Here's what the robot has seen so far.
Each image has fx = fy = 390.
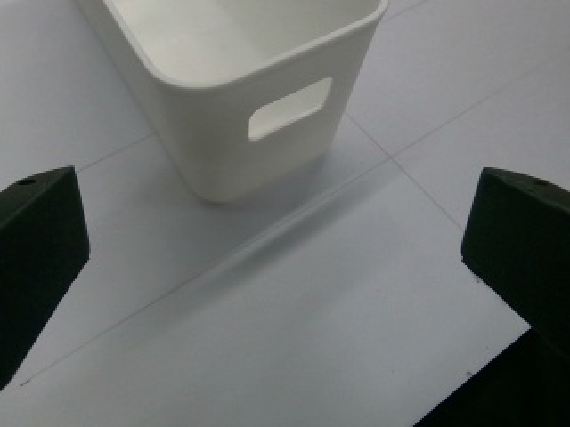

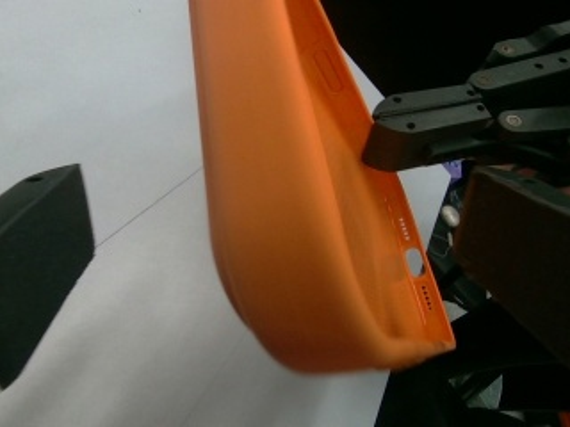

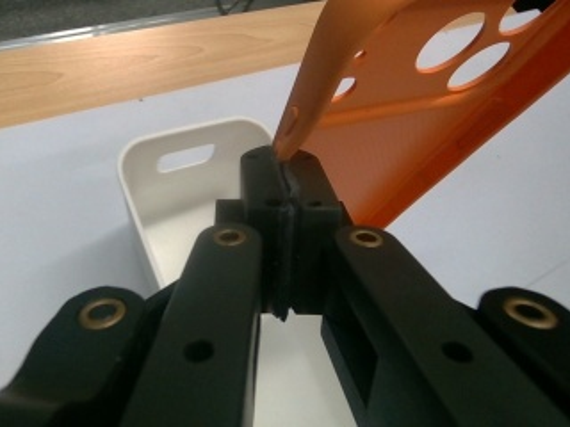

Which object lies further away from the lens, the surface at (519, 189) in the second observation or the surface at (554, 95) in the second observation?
surface at (554, 95) in the second observation
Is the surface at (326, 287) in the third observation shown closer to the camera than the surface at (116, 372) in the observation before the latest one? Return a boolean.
True
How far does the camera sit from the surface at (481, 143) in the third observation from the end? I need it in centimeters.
23.8
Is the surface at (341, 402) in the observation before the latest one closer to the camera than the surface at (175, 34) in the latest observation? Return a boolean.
True
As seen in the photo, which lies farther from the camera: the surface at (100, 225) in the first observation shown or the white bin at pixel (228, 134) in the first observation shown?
surface at (100, 225) in the first observation shown
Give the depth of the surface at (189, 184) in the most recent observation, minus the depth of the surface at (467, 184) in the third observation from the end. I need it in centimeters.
5.8
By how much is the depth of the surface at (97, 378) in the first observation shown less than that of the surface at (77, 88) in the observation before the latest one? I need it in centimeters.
5.7
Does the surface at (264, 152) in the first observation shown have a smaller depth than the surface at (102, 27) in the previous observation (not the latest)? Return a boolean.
True
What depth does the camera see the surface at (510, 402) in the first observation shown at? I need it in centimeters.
17.3
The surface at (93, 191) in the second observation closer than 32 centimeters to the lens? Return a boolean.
True
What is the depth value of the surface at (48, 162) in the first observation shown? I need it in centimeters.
21.1
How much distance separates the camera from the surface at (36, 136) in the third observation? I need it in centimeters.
28.6
